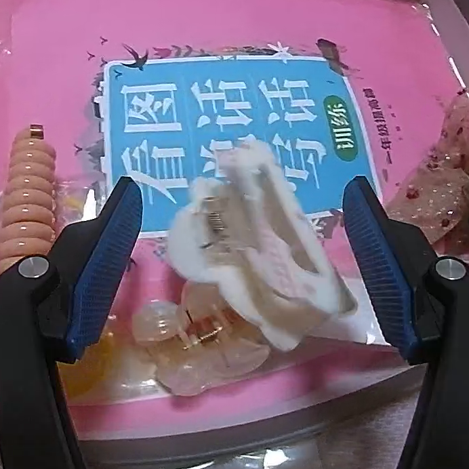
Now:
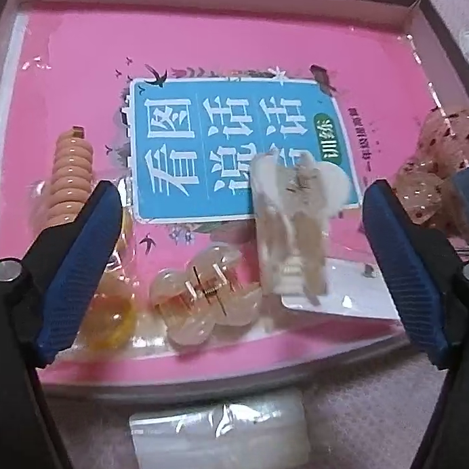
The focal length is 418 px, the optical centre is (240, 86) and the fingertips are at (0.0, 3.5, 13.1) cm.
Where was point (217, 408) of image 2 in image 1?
[219, 463]
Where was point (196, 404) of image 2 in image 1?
[194, 464]
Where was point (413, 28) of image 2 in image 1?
out of view
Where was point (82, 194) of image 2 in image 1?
[41, 210]
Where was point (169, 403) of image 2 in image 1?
[163, 465]
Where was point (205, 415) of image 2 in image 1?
out of view
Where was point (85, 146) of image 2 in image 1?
[44, 149]
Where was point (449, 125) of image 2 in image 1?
out of view
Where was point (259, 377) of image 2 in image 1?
[267, 427]
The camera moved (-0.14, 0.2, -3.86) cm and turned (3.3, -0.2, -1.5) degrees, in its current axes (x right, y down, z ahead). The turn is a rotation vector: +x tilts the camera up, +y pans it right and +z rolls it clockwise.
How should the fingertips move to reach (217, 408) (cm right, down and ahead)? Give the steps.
Match in image 1: (219, 463)
Lens distortion: too large to triangulate
Depth ≈ 12.5 cm
Right of the camera ≈ -0.9 cm
Down from the camera ≈ 12.4 cm
Offset = (right, down, depth) - fingertips = (-0.9, 12.4, 12.5) - (0.0, 3.5, 13.1) = (-0.9, 8.9, -0.6) cm
Would the fingertips close on that exact spot? no
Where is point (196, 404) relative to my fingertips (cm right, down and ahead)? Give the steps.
Match in image 1: (194, 464)
Lens distortion: too large to triangulate
Depth ≈ 12.5 cm
Right of the camera ≈ -1.7 cm
Down from the camera ≈ 12.2 cm
Offset = (right, down, depth) - fingertips = (-1.7, 12.2, 12.5) - (0.0, 3.5, 13.1) = (-1.7, 8.7, -0.6) cm
Would the fingertips close on that exact spot? no
